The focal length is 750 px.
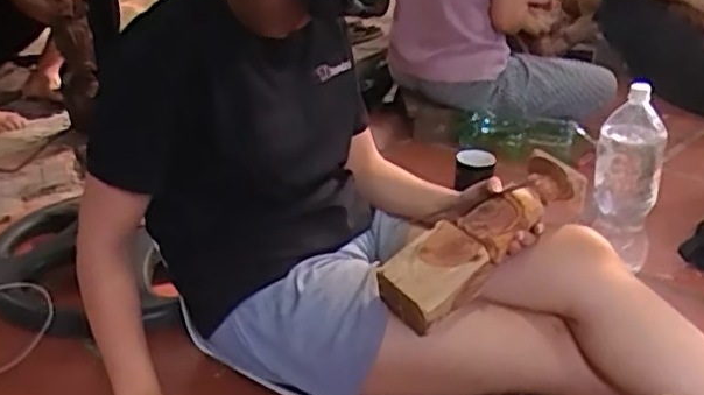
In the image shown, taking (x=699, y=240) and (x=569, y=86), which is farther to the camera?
(x=569, y=86)

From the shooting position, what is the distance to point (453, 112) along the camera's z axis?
168.9cm

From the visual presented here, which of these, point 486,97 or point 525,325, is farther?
point 486,97

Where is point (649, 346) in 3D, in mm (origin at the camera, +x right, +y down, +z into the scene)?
(354, 177, 890)

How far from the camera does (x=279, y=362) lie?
36.87 inches

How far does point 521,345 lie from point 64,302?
652mm

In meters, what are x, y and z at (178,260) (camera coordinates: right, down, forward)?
(-0.227, 0.083, 0.986)

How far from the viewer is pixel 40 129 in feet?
4.841

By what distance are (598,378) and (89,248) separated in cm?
64.7

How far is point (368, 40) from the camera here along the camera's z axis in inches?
83.43

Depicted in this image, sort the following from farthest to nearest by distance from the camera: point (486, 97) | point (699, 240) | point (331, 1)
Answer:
point (486, 97), point (699, 240), point (331, 1)

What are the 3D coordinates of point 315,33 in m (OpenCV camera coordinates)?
(-0.044, -0.198, 0.905)

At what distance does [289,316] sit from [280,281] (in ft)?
0.143

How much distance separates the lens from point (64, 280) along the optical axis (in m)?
1.125

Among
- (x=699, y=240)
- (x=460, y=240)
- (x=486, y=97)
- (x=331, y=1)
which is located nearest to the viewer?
(x=331, y=1)

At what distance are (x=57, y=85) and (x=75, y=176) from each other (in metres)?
0.265

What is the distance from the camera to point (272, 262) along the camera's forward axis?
3.181 feet

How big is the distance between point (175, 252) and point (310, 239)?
0.582 ft

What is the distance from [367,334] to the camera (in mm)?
907

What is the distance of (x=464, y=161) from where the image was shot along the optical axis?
4.647 feet

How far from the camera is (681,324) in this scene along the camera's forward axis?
879 mm

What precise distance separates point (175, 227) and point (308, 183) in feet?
0.591
